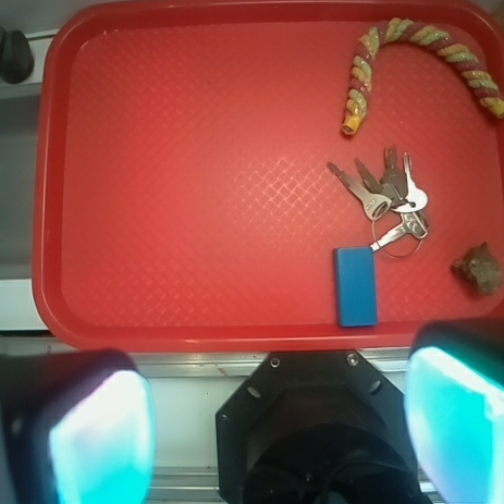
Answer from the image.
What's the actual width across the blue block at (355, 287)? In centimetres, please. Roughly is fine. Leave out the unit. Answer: 3
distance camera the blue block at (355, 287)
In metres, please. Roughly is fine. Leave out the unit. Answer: 0.28
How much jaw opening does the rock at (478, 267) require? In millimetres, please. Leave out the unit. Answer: 35
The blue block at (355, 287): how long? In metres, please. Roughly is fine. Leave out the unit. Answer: 0.06
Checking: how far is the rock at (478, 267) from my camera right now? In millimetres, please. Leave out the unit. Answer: 265
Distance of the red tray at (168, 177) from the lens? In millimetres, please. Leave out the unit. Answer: 294
